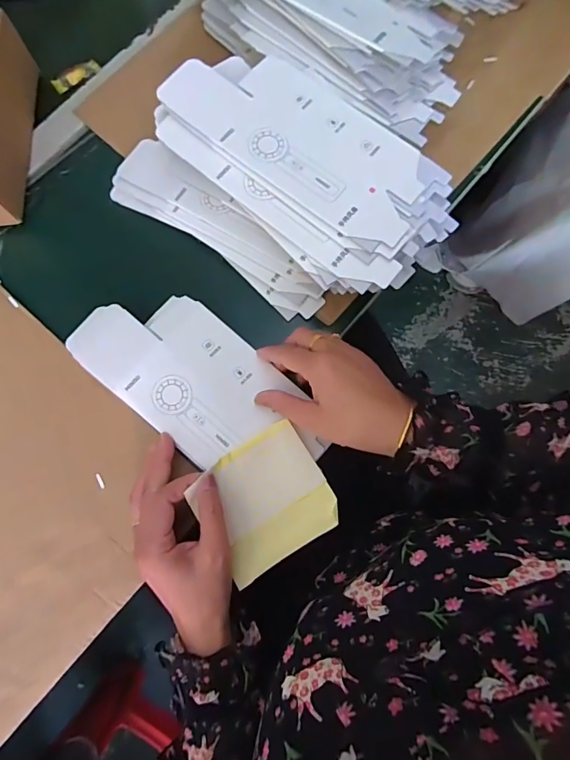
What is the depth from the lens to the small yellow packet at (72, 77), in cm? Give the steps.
Edge pixels: (53, 87), (98, 64)
Actual size parallel to the image plane ~ 6.3 cm
Size in the image = sqrt((98 - 53)**2 + (87 - 64)**2) = 51 px
Focal length ~ 430 px
Depth = focal length * actual size / size in the image = 430 * 6.3 / 51 = 53.1 cm
